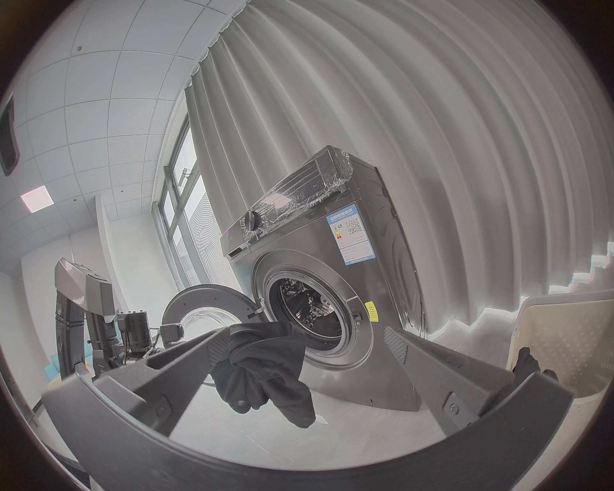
Of pixel (328, 215) and pixel (204, 278), nearest the camera position is pixel (328, 215).
Pixel (210, 198) is at a depth of 1263 mm.
From where the picture was taken, pixel (338, 358) is about 463 mm away.
Looking through the camera, pixel (379, 279) is about 311 mm away.
From where the picture was taken, pixel (398, 112) is about 496 mm away.
In camera coordinates, pixel (186, 143) has a depth of 1833 mm.
